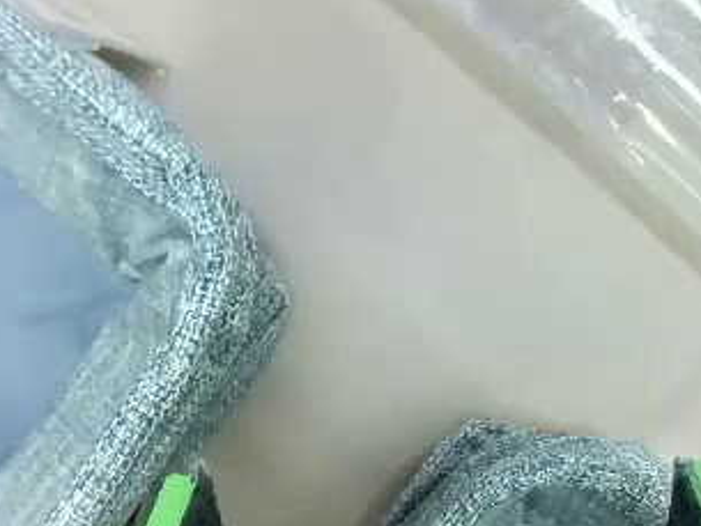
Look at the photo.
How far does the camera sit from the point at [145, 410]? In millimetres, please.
That's 156 mm.

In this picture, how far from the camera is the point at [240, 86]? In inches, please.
Depth: 10.6 in.

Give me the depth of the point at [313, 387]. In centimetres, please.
It's 25.6 cm away.

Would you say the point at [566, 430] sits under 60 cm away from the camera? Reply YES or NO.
YES

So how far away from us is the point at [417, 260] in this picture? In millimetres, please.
About 264 mm from the camera.

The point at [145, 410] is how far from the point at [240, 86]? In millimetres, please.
Straight line: 143 mm.

